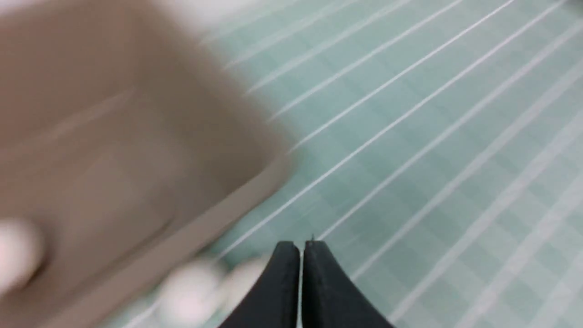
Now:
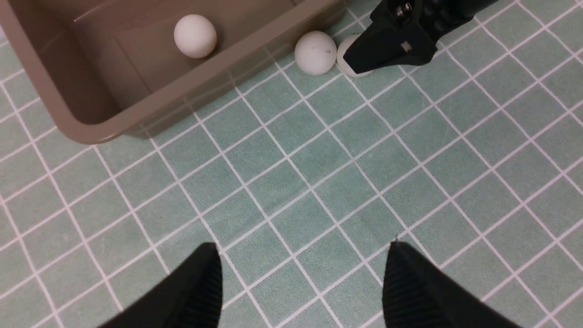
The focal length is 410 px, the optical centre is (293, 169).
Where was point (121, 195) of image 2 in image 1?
out of view
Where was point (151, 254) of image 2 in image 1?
out of view
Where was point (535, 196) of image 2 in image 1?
out of view
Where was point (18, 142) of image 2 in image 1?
out of view
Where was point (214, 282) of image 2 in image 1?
on the gripper
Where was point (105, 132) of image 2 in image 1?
out of view
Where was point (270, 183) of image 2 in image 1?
out of view
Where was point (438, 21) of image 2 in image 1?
moved
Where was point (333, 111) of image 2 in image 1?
out of view
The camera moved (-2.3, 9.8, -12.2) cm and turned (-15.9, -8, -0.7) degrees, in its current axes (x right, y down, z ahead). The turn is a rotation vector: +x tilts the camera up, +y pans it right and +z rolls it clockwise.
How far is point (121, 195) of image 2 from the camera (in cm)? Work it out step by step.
Match in image 1: out of view, so can't triangulate
Estimated depth ≈ 38.3 cm
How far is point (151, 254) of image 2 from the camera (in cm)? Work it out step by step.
Match in image 1: out of view, so can't triangulate
Estimated depth ≈ 36.5 cm
